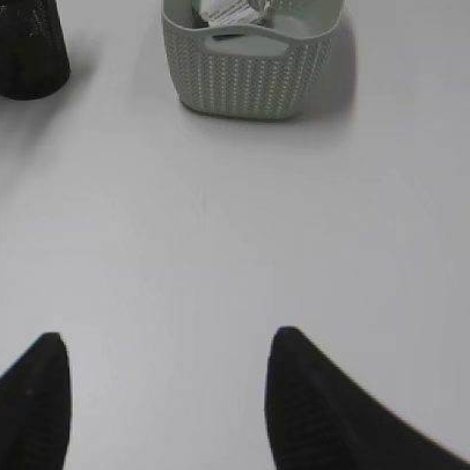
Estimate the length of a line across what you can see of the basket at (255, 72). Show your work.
Real span ≈ 13.1 cm
Opposite edges: (168, 60), (325, 60)
Apparent span = 325 − 168 = 157 px
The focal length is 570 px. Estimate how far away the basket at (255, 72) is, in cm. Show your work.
Depth = focal length × real span ÷ apparent span = 570 × 13.1 ÷ 157 = 47.6 cm
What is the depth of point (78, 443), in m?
0.342
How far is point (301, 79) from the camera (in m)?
0.469
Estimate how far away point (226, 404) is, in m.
0.353
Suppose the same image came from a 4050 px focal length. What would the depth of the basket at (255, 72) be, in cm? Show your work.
Depth = focal length × real span ÷ apparent span = 4050 × 13.1 ÷ 157 = 337.9 cm
